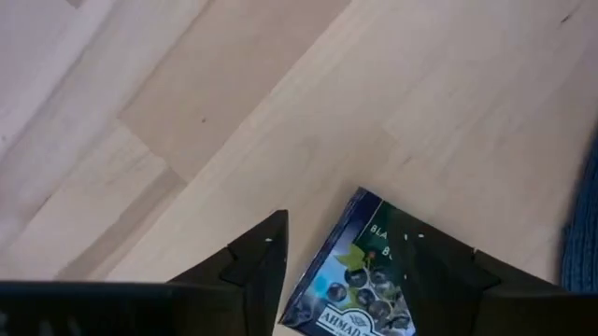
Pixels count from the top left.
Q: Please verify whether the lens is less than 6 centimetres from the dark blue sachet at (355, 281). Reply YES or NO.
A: NO.
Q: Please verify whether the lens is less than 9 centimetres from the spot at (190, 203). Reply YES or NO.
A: NO.
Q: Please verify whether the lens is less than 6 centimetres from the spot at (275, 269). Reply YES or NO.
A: NO.
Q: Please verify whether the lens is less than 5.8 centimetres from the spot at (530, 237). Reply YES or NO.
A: NO.
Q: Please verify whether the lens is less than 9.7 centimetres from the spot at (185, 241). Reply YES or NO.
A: NO.
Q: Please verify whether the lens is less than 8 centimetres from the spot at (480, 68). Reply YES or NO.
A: NO.
